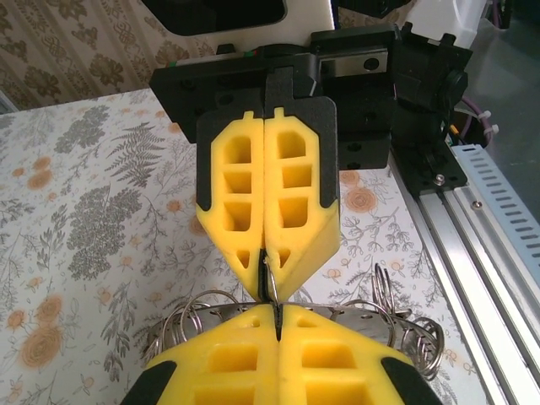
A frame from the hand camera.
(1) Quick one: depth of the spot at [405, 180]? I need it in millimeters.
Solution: 419 millimeters.
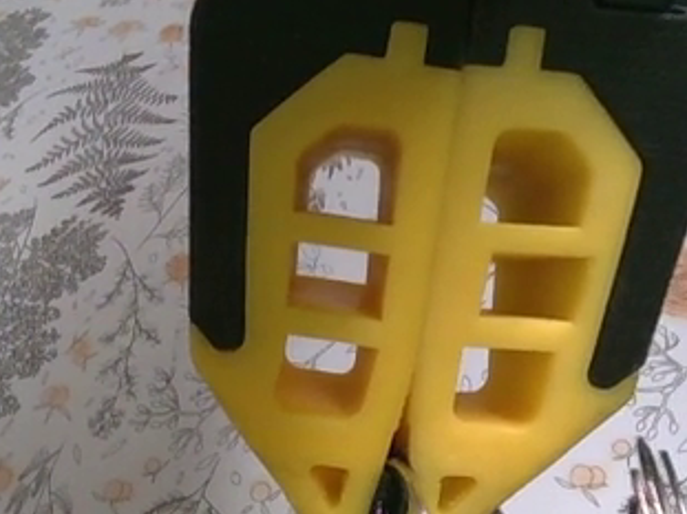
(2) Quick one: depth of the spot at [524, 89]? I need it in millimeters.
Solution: 88 millimeters.
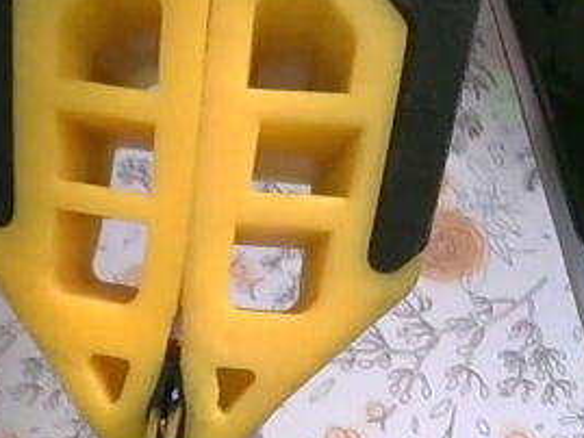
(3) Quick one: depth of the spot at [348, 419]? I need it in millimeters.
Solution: 344 millimeters.
